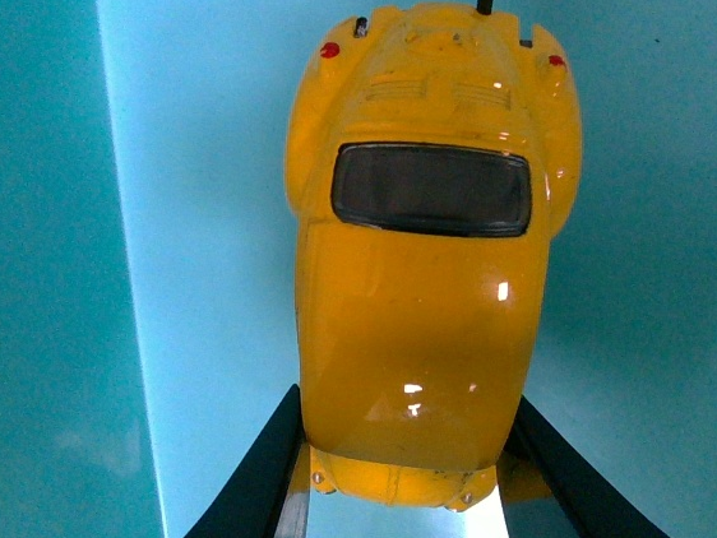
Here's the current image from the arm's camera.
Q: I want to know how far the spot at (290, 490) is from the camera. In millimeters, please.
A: 70 millimeters
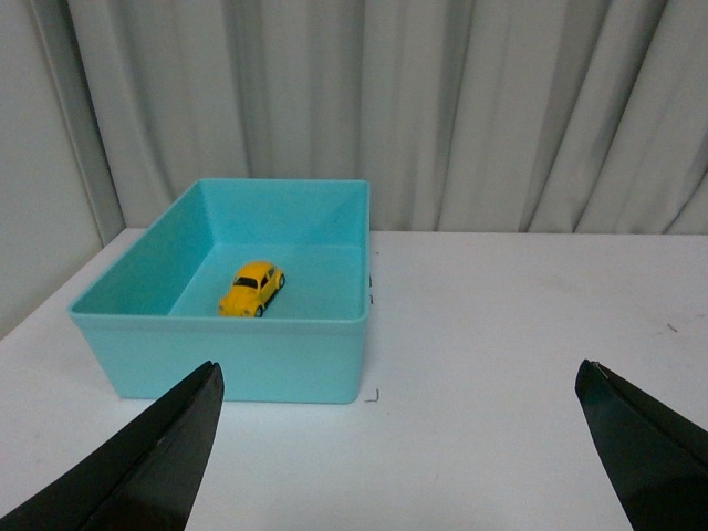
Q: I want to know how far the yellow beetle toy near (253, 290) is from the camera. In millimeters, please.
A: 491 millimeters
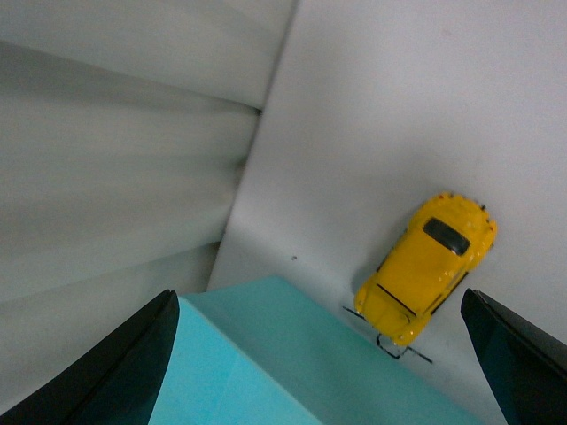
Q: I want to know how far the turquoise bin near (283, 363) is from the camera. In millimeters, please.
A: 198 millimeters
